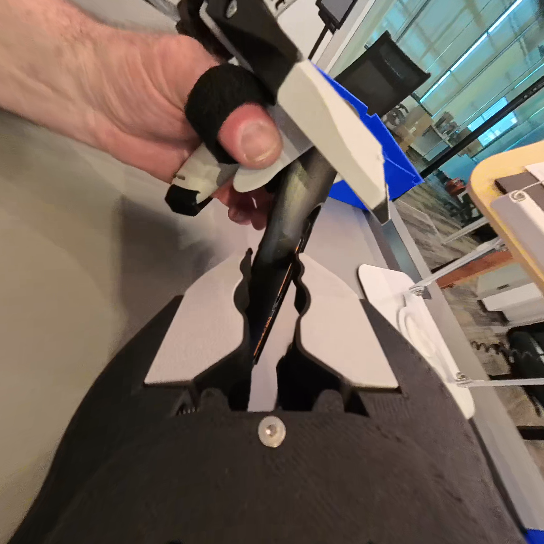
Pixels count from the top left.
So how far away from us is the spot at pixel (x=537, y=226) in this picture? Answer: ~21.2 centimeters
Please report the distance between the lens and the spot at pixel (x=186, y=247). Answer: ~20.5 centimeters
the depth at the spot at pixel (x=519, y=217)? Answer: ~22.5 centimeters
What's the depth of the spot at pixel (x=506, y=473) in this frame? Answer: ~30.4 centimeters
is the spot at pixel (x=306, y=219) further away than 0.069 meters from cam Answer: Yes
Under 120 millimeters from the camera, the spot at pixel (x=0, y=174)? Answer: No
